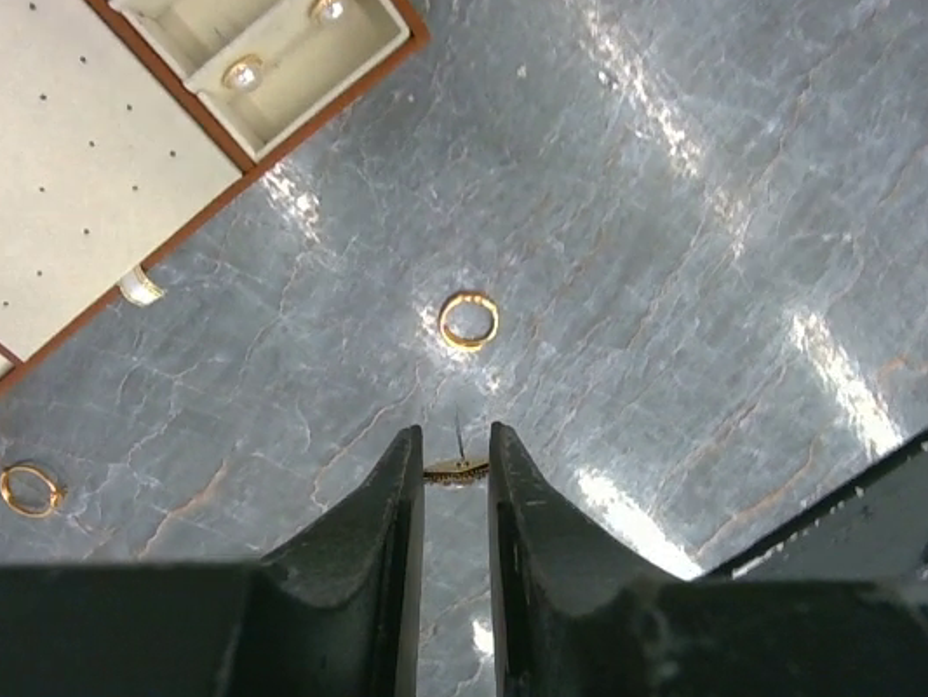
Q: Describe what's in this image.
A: A dark two-fingered gripper holds a small gold-colored piece above a grey marbled surface with rings lying on it, next to a cream compartment box with brown edges.
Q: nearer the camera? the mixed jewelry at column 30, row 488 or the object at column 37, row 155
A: The object at column 37, row 155.
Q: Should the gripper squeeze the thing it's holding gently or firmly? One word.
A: Gently
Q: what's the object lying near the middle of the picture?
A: A gold-colored ring
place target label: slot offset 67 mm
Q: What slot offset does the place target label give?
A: The slot offset is 67 mm.
